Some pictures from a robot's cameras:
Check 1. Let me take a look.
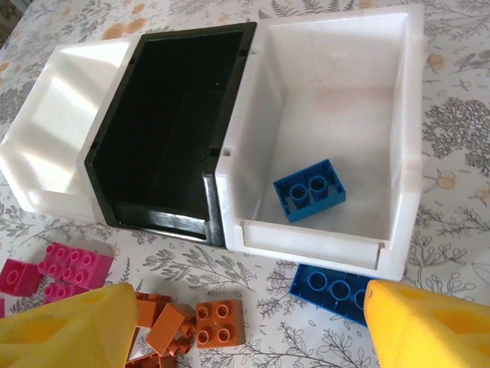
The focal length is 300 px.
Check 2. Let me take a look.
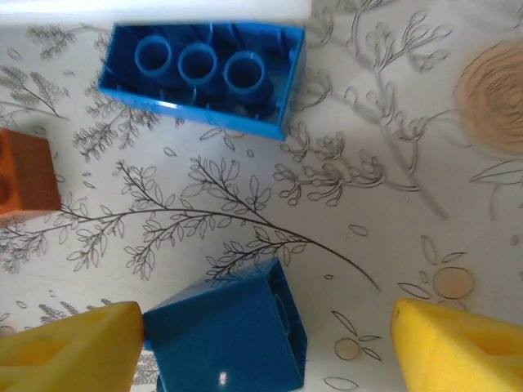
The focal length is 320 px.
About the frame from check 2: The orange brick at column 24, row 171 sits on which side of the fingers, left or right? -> left
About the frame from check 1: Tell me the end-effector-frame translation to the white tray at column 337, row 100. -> 85 mm to the right / 24 mm up / 217 mm forward
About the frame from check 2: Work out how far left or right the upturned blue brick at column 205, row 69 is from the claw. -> 21 mm to the left
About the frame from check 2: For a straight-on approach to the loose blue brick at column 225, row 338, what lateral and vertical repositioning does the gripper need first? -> 12 mm to the left / 1 mm down
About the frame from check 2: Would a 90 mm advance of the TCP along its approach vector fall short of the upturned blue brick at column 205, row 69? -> no
